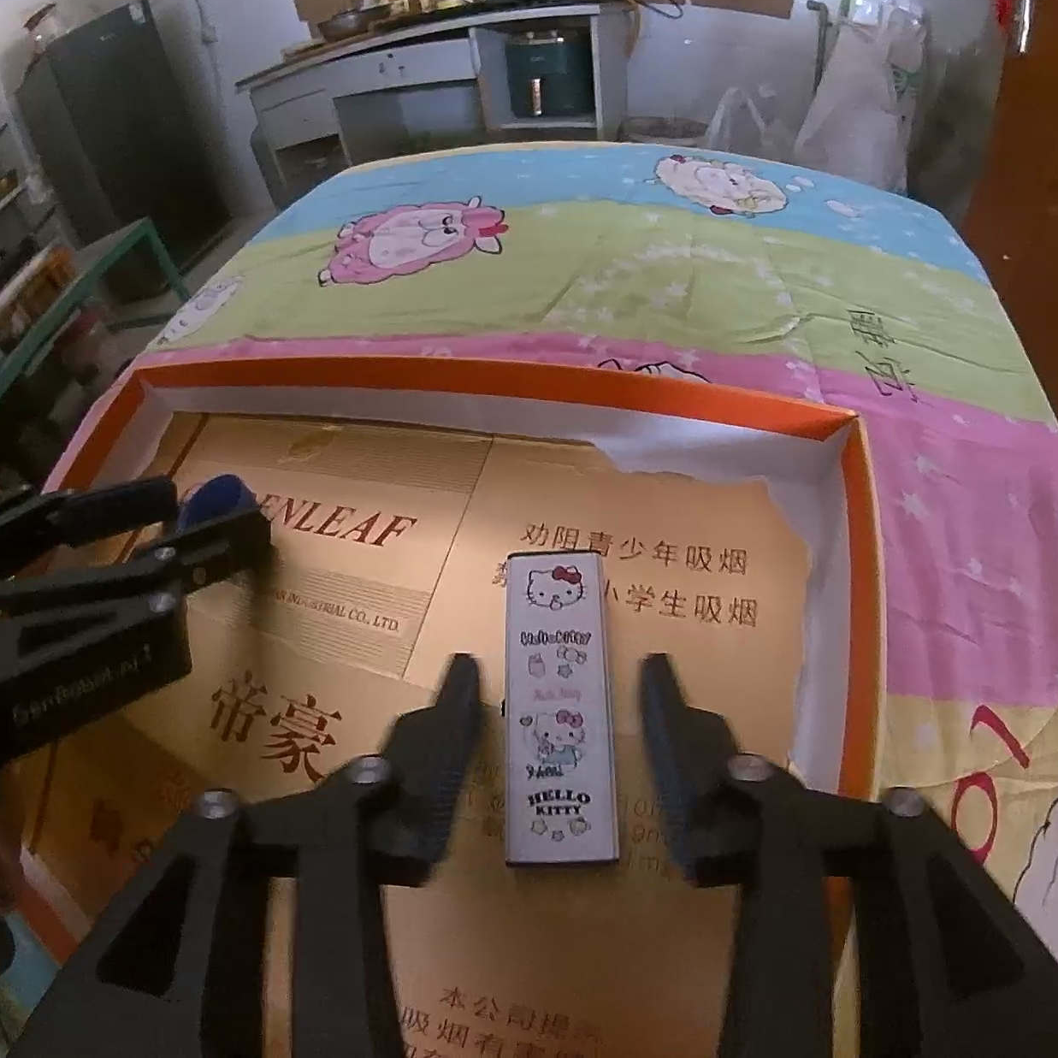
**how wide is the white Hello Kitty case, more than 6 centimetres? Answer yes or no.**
no

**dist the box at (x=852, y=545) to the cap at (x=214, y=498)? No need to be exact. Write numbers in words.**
twenty centimetres

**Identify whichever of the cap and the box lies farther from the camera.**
the cap

